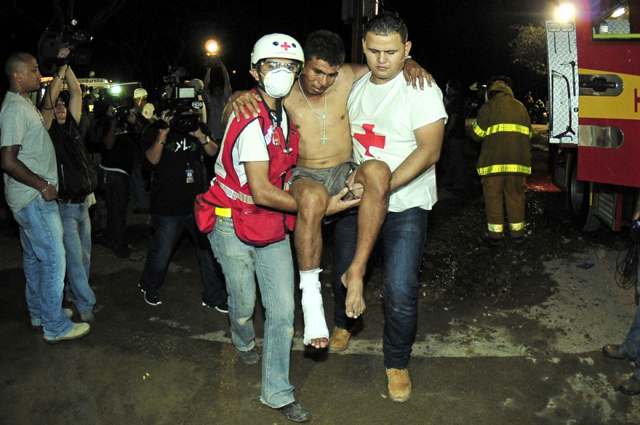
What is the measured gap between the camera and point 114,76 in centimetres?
3747

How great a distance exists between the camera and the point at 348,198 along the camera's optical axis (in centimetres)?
389

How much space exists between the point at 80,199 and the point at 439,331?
3.15 meters

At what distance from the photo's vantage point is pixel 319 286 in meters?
3.87

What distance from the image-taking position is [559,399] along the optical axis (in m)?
4.02

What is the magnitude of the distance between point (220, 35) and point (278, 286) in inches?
1350

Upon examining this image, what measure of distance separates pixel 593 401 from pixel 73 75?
4.71m

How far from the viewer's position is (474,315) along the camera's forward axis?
17.8ft

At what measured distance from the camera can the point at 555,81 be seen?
566 cm

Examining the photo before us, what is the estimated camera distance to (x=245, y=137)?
351 cm

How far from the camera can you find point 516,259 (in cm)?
700

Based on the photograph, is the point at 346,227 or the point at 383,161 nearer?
the point at 383,161

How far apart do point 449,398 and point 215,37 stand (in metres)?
33.2

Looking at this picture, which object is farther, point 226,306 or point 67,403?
point 226,306

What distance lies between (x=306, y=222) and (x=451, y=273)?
10.7 feet

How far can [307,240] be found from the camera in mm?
3744

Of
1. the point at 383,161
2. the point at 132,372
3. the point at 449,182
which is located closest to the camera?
the point at 383,161

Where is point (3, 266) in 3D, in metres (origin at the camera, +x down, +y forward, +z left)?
(0.59, 6.82, 3.47)

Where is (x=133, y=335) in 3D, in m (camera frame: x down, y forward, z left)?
(0.99, 5.04, 1.51)

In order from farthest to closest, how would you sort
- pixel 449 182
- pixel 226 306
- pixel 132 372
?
pixel 449 182 > pixel 226 306 > pixel 132 372

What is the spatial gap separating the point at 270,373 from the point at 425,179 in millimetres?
1592

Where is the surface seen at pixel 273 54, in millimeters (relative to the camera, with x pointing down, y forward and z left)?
(-919, 3617, 270)
